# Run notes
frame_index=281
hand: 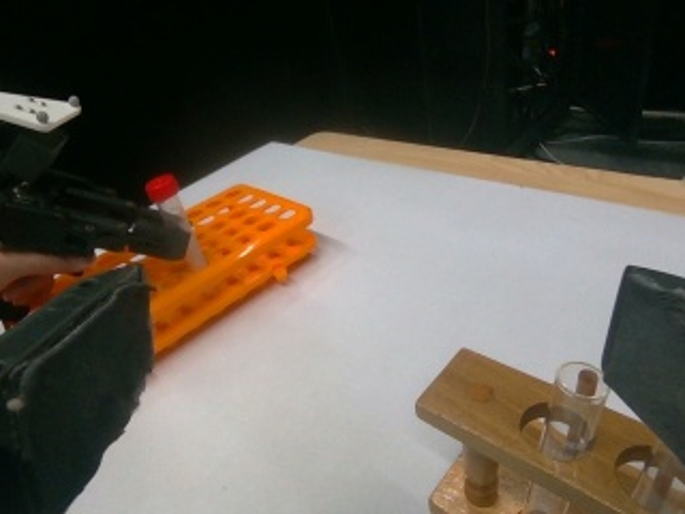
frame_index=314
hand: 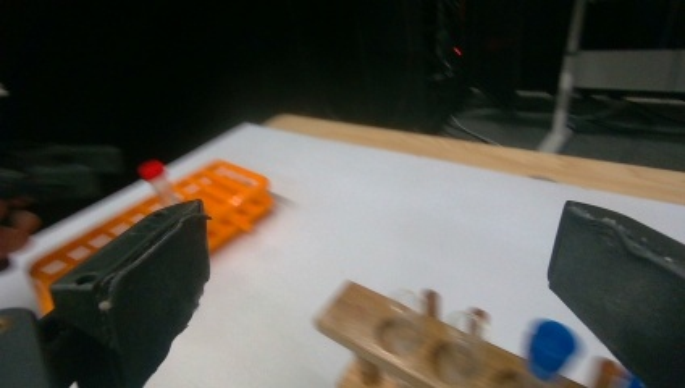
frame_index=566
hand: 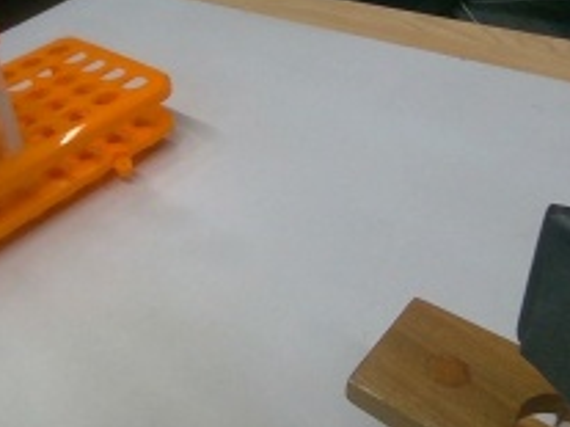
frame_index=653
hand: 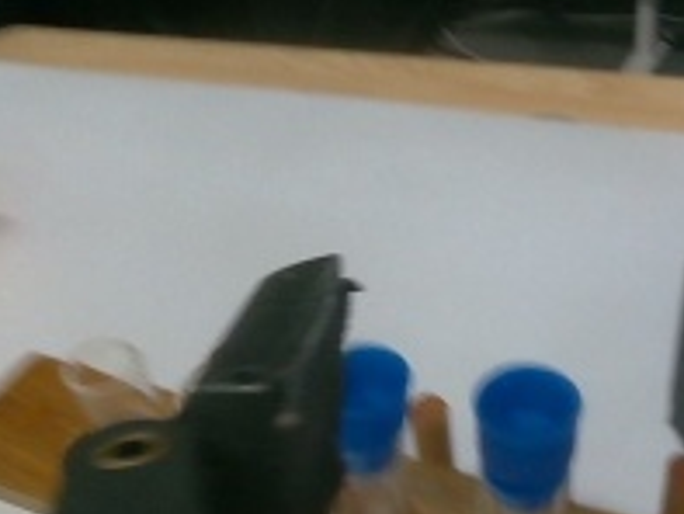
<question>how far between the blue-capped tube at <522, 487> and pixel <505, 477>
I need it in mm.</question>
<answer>3 millimetres</answer>
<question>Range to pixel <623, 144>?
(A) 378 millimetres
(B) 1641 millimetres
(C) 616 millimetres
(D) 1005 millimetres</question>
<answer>A</answer>
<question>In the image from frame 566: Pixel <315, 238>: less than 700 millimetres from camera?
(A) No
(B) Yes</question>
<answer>B</answer>
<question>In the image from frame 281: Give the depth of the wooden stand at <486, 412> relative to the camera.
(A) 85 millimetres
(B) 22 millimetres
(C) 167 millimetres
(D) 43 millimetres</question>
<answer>C</answer>
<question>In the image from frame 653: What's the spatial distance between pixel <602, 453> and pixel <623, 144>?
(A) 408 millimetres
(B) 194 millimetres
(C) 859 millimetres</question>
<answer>B</answer>
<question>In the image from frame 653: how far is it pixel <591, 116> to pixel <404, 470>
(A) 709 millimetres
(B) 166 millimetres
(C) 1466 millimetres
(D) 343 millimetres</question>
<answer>D</answer>
